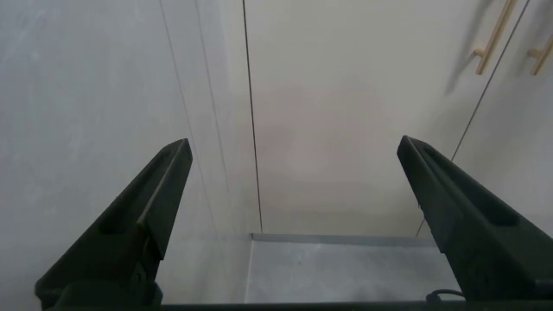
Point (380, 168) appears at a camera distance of 25.1 inches.
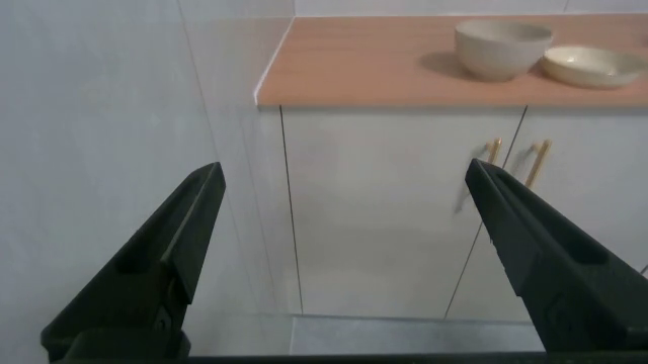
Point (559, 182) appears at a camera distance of 20.3 inches.
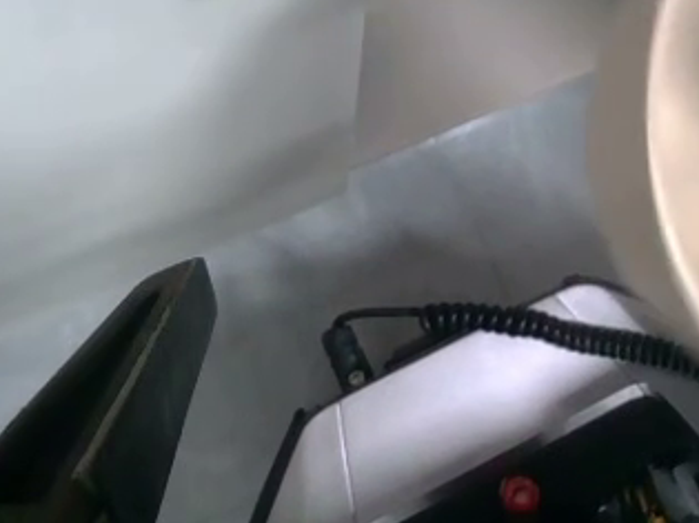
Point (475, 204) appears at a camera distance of 30.2 inches.
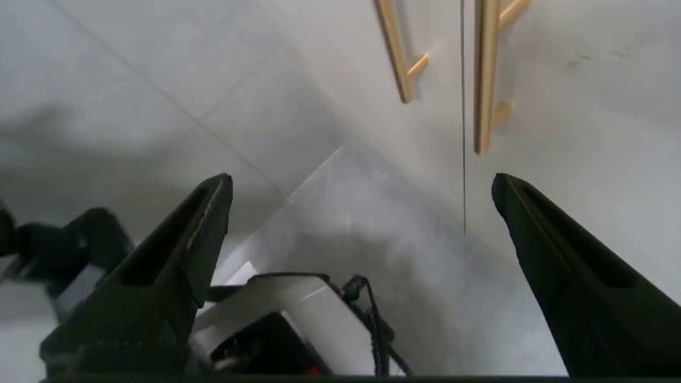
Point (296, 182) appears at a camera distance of 37.4 inches.
